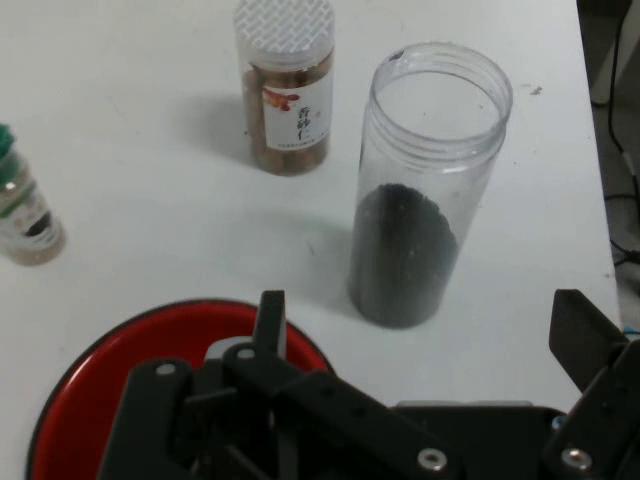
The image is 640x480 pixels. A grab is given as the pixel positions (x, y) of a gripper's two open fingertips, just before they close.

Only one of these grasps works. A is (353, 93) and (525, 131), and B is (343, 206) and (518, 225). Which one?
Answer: A

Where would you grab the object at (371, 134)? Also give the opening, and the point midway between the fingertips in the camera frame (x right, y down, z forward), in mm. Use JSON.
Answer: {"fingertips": [[343, 125], [520, 161]], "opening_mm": 84, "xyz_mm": [52, -46, 287]}

